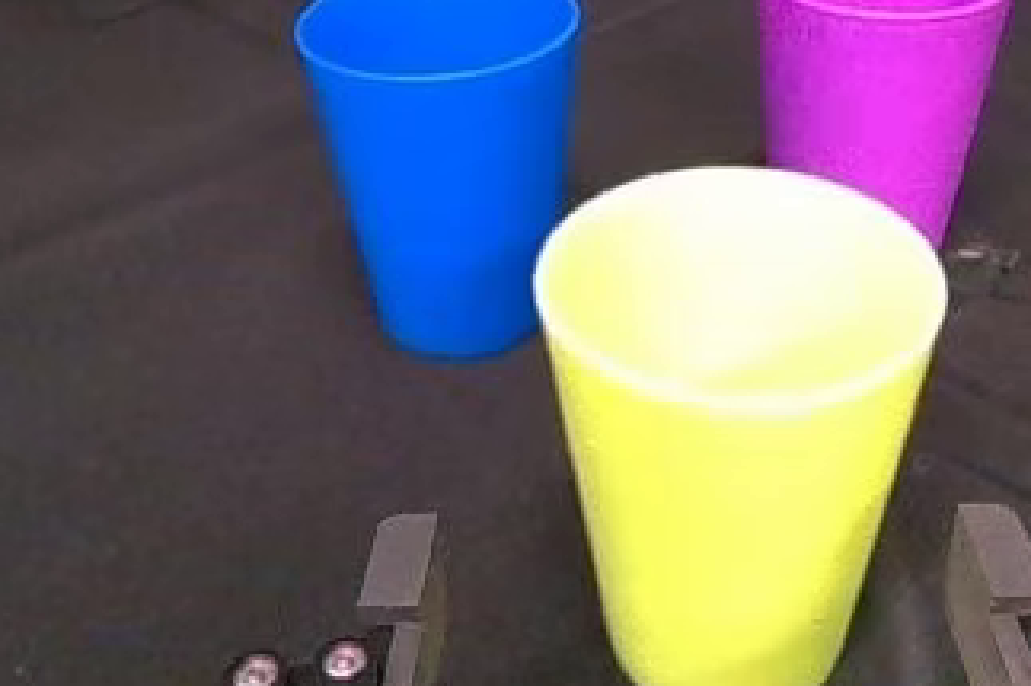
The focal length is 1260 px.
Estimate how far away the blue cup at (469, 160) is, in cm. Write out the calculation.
Physical size ~ 5.3 cm
Opposite edges: (330, 150), (565, 168)
Size in pixels = sqrt((565 - 330)**2 + (168 - 150)**2) = 236 px
Depth = focal length * physical size / size in pixels = 1260 * 5.3 / 236 = 28.3 cm
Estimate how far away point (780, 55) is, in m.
0.303
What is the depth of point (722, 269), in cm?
22.6
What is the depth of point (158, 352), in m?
0.311
